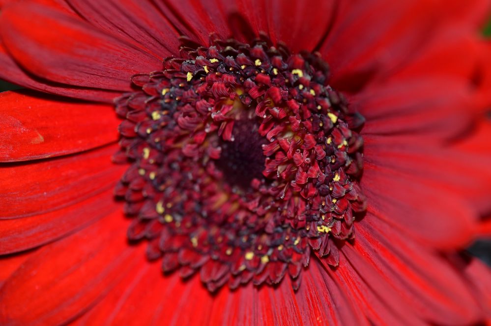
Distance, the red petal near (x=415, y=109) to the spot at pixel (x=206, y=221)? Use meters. 0.048 m.
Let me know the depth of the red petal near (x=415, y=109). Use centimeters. 8.0 cm.
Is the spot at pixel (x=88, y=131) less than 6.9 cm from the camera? No.
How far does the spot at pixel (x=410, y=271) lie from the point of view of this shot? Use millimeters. 89 mm.
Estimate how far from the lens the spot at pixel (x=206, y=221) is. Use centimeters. 11.8 cm.
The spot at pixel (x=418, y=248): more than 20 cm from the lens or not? No.
